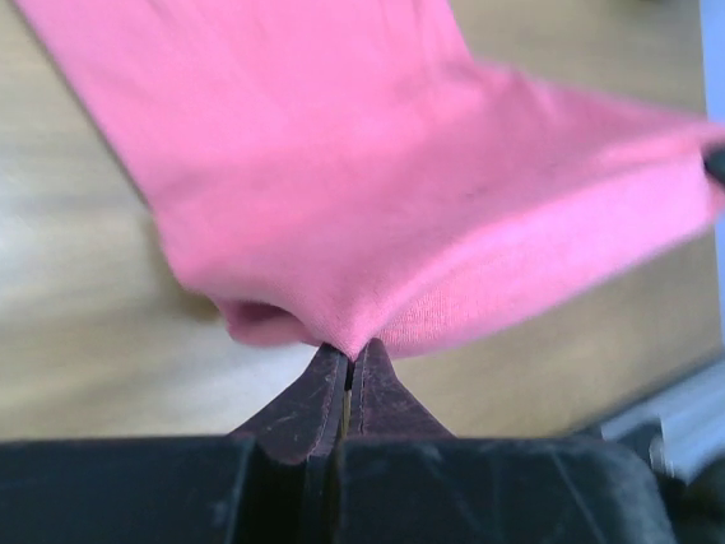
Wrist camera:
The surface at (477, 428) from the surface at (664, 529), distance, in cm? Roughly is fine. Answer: 36 centimeters
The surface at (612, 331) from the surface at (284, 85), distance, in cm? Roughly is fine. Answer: 37 centimeters
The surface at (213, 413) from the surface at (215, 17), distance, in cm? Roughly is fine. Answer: 22 centimeters
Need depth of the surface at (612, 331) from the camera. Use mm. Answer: 464 millimeters
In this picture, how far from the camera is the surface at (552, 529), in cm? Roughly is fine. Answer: 3 centimeters
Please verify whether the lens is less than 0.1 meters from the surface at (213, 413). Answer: no
